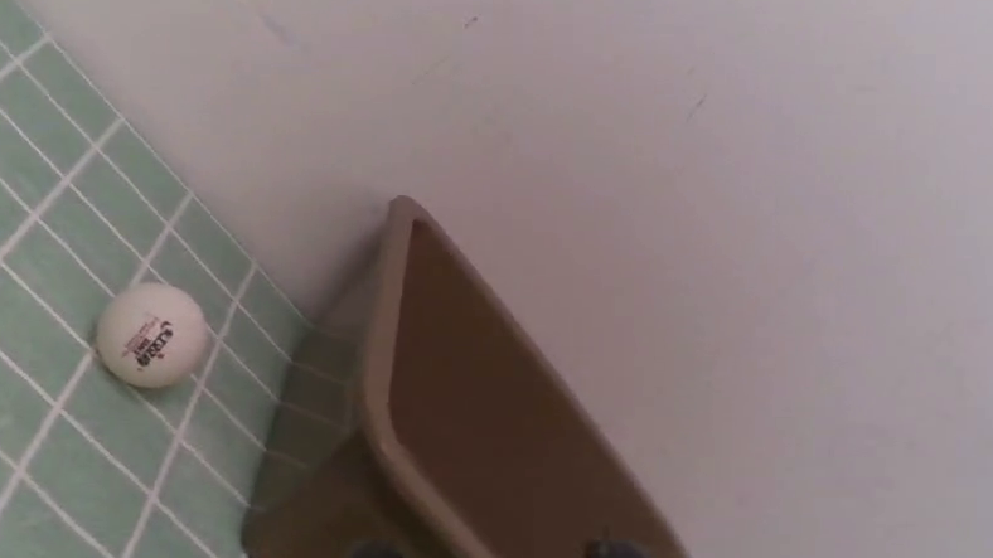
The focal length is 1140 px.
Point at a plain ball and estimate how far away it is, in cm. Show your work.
Pixel: (150, 324)
Edges: (110, 370), (192, 301)
Size in pixels = √((192 - 110)² + (370 - 301)²) = 107 px
Physical size ≈ 3.9 cm
Distance from the camera = focal length × physical size / size in pixels = 1140 × 3.9 / 107 = 41.6 cm
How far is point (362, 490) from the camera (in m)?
0.411
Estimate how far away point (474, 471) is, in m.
0.635
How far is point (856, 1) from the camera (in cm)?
53.7
